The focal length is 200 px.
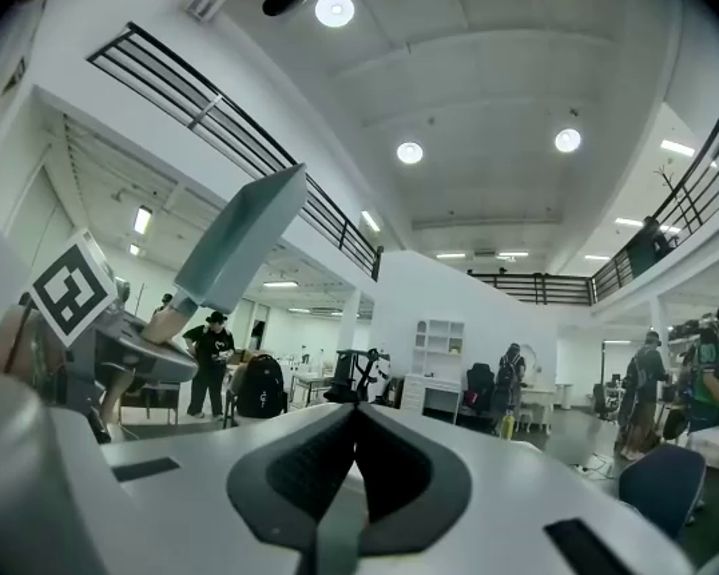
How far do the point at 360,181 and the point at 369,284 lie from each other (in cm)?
257.4

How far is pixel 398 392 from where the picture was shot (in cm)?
340.1

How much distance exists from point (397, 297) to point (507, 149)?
4629mm

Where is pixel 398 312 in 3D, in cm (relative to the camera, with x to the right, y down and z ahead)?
(87.2, 54.1, 436.1)

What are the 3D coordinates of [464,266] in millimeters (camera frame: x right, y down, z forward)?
(4633, -976, 8334)

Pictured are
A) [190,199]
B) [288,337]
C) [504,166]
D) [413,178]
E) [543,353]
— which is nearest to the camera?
[190,199]

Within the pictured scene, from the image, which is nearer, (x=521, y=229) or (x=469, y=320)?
(x=469, y=320)

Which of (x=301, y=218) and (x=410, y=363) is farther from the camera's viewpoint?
(x=410, y=363)

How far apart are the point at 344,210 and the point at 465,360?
4073mm

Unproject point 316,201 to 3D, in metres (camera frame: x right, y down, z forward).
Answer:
(-0.797, -1.600, 3.568)

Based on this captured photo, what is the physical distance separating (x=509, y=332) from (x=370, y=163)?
5.096 meters

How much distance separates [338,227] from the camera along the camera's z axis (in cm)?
406.9

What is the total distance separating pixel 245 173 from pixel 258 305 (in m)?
6.157

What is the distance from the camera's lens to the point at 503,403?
7.530 ft

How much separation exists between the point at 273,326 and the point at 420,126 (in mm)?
7830

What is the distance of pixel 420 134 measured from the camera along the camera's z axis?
4.193 metres

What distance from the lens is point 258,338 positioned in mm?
7428

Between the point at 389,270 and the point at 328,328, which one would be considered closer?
the point at 389,270

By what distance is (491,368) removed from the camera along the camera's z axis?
3218 millimetres

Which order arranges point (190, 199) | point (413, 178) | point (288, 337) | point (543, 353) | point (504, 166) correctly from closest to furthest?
point (190, 199), point (543, 353), point (504, 166), point (413, 178), point (288, 337)

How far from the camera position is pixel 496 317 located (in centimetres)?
349.9

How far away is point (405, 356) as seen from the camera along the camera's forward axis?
3.893 m

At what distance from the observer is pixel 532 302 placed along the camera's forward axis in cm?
446.8
